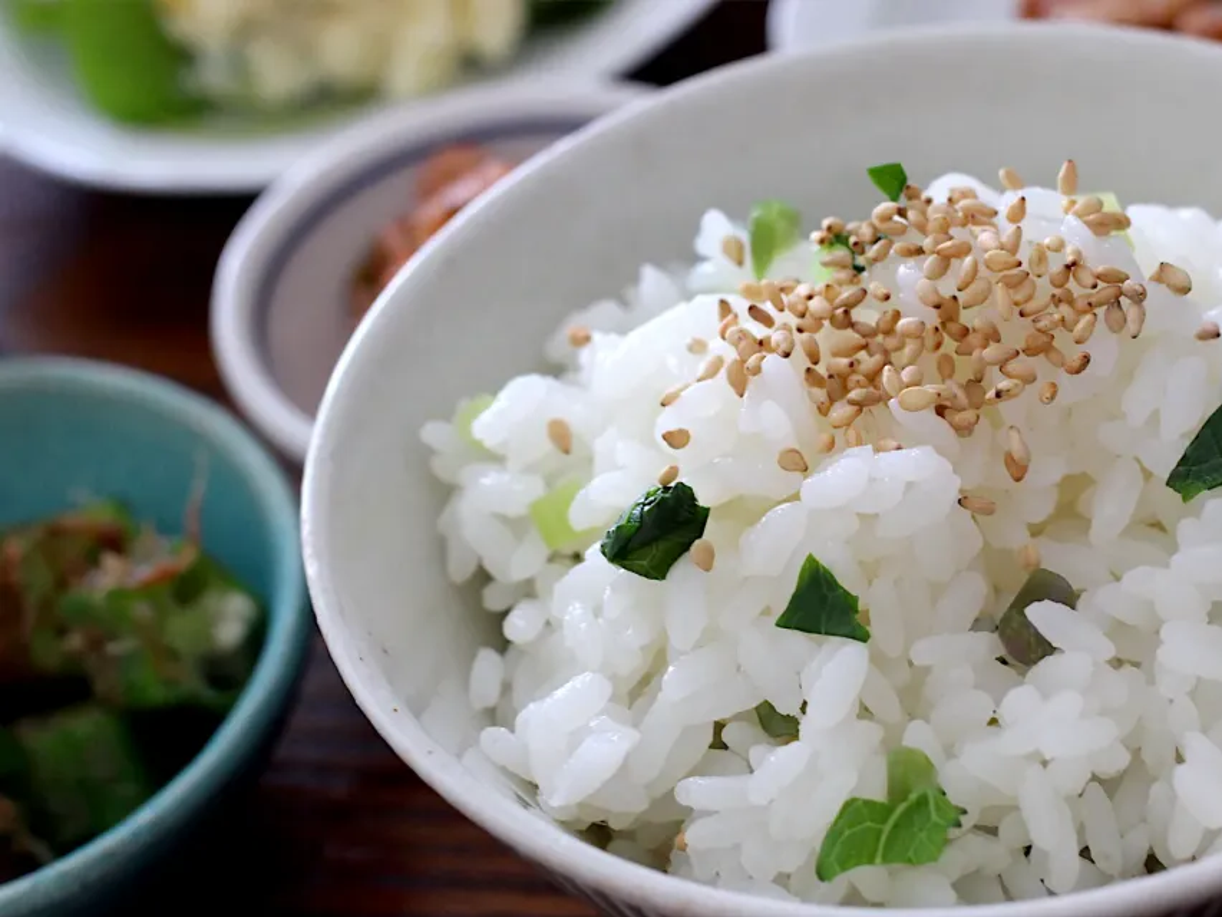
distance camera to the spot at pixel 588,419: 0.213 metres
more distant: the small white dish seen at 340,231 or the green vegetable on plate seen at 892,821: the small white dish
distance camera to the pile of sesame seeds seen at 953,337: 0.201 metres
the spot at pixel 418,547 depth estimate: 0.213 metres
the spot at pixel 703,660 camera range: 0.196 metres
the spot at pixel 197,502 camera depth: 0.269 metres
